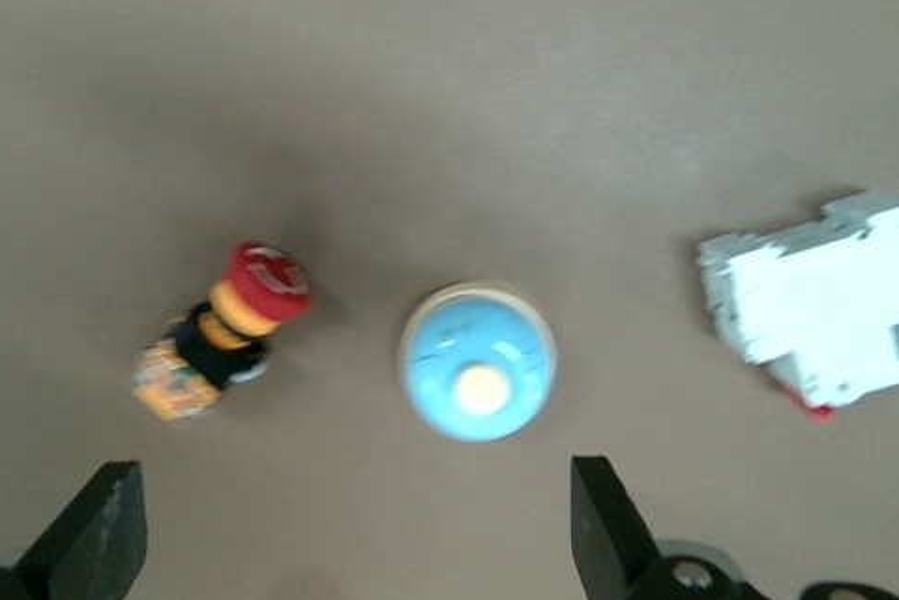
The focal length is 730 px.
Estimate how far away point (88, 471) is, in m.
0.336
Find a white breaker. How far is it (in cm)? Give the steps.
Position in the image: (830, 299)
Edge pixels: (810, 221), (864, 395)
Apparent size = √((864 − 810)² + (395 − 221)²) = 182 px
Real size ≈ 6.9 cm
Distance from the camera = focal length × real size / apparent size = 730 × 6.9 / 182 = 27.7 cm
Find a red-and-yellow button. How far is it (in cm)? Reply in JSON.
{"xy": [223, 327], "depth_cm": 29.4}
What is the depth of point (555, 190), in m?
0.305
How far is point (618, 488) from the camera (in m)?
0.132
